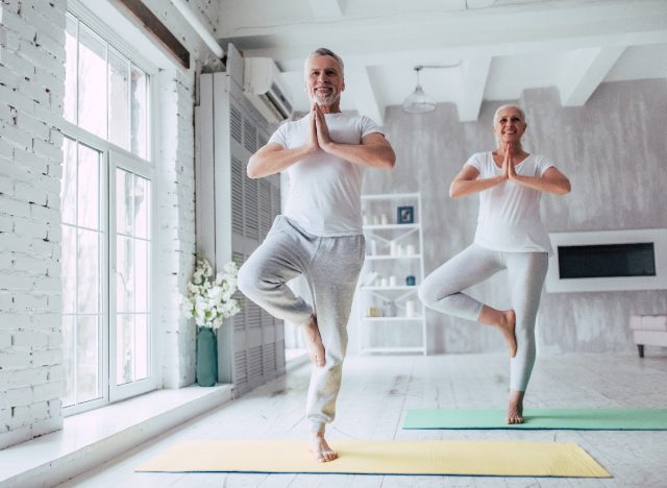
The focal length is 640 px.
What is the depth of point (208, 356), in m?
4.211
